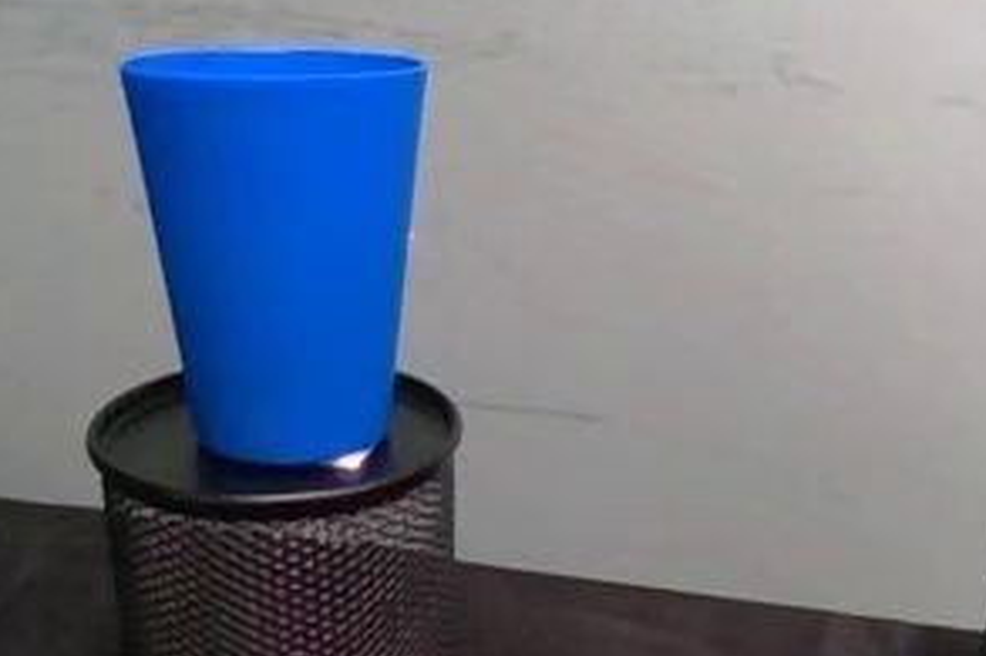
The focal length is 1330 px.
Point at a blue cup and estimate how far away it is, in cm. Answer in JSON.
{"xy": [277, 156], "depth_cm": 25.1}
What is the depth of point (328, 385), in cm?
27.8
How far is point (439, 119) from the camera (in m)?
0.668
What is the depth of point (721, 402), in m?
0.691
